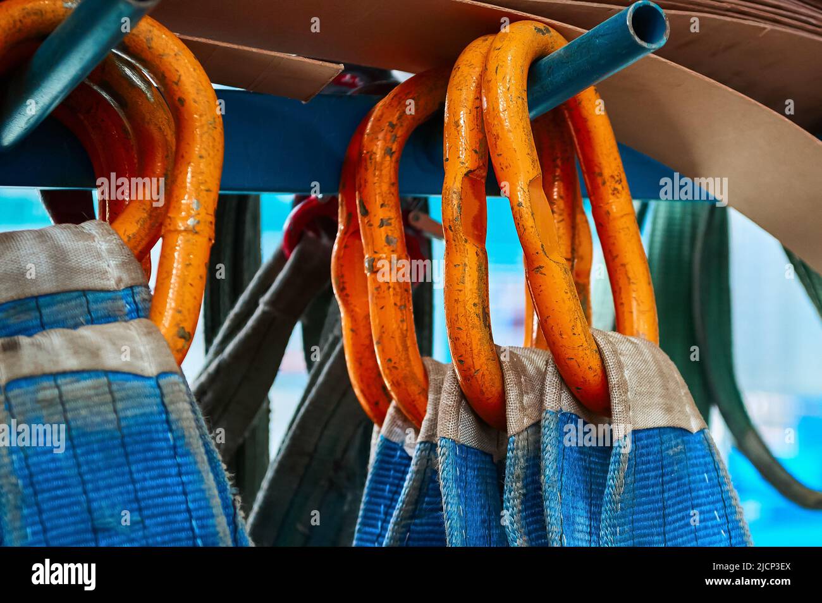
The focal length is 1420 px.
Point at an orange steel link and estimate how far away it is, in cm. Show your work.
Location: (468, 239)
Edges: (462, 52), (488, 423)
Size in the image = sqrt((488 - 462)^2 + (423 - 52)^2) = 372 px
Actual size: about 25.0 cm
Depth = focal length * actual size / size in the image = 1420 * 25.0 / 372 = 95.4 cm
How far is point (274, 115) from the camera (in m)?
1.056
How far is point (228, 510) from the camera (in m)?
0.829
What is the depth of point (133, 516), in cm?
79.6
